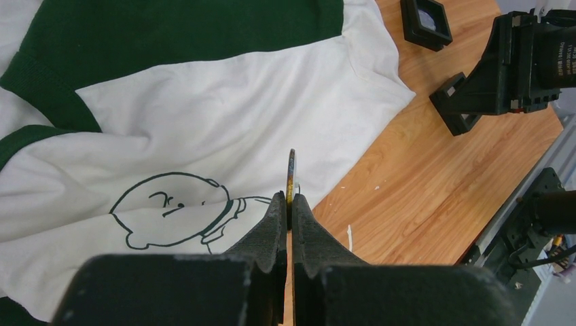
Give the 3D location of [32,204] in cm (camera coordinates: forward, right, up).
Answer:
(16.0, -14.3, -2.1)

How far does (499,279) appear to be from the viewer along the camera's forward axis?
15.37 inches

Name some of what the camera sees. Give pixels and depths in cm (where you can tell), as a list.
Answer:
- brooch (291, 170)
- garment (224, 109): 26.2 cm

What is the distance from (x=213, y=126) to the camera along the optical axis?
0.248 m

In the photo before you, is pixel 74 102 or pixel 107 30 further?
pixel 107 30

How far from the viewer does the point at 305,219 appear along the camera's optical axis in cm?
10.7

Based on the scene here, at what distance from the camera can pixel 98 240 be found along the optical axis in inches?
7.26

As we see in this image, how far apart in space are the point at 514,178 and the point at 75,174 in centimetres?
55.9

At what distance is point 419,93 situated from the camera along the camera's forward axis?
1.318 feet

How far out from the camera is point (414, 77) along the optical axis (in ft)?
1.329

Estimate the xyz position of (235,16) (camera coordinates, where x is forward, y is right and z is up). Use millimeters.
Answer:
(275, -55, 141)

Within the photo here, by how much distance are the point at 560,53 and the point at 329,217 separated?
26.3 cm

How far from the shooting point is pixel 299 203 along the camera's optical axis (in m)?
0.126

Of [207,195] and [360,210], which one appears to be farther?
[360,210]

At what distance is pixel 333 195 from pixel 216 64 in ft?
0.567

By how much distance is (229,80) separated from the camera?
0.894 ft

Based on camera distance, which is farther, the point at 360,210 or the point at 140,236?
the point at 360,210

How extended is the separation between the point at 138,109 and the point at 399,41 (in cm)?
34.9
